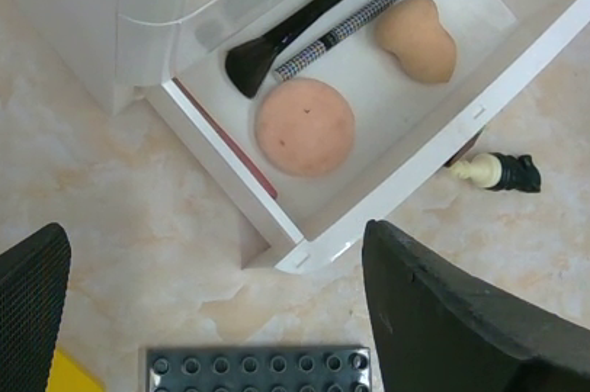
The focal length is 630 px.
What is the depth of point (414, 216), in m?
0.388
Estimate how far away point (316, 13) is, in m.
0.384
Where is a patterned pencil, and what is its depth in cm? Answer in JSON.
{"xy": [355, 23], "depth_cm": 39.1}
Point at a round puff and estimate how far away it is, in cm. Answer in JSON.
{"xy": [304, 125], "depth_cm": 36.2}
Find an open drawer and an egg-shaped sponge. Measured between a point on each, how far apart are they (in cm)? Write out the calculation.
Open drawer: pixel (403, 177), depth ≈ 31.0 cm
Egg-shaped sponge: pixel (417, 39), depth ≈ 36.7 cm
Difference across the image ≈ 8.3 cm
Depth difference = 36.7 - 31.0 = 5.7 cm
Distance = √(difference across the image² + depth difference²) = √(8.3² + 5.7²) = 10.1 cm
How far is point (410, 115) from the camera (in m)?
0.391
